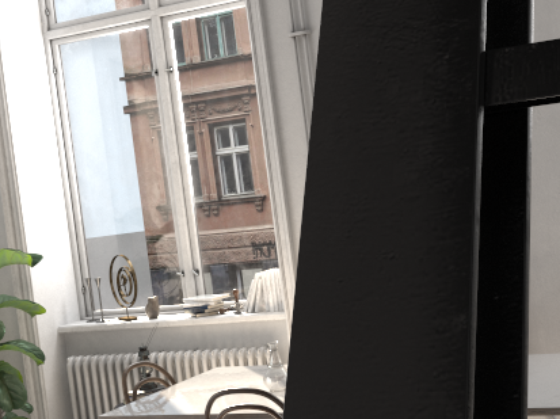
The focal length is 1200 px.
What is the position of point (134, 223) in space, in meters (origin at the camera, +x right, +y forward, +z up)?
(-0.95, 7.88, -0.09)

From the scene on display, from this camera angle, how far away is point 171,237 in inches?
305

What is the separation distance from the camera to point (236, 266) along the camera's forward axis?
7.56 metres

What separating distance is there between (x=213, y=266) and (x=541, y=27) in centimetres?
266

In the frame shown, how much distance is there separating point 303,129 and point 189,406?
194 centimetres

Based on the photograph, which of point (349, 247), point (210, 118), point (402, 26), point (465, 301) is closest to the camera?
point (465, 301)

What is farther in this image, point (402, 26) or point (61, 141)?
point (61, 141)

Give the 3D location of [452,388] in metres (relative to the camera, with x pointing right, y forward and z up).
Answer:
(0.07, 0.47, -0.07)

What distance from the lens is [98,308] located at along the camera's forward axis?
807 centimetres

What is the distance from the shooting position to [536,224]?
6.18 meters

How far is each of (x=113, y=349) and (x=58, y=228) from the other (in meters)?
0.90

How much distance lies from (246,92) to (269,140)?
716 millimetres

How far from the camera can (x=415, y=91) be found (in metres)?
0.53

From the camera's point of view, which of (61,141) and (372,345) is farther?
(61,141)

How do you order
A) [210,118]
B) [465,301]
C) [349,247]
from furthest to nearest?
1. [210,118]
2. [349,247]
3. [465,301]

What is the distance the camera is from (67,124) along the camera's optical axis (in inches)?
316

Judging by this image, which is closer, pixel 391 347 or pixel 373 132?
pixel 391 347

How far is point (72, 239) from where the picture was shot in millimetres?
8049

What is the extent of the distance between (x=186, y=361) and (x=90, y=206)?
1.38 metres

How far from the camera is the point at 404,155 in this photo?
52cm

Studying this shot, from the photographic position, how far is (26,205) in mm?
7684

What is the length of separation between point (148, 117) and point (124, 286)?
1.14m

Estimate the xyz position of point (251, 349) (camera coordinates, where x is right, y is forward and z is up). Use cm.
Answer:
(-17, 712, -83)
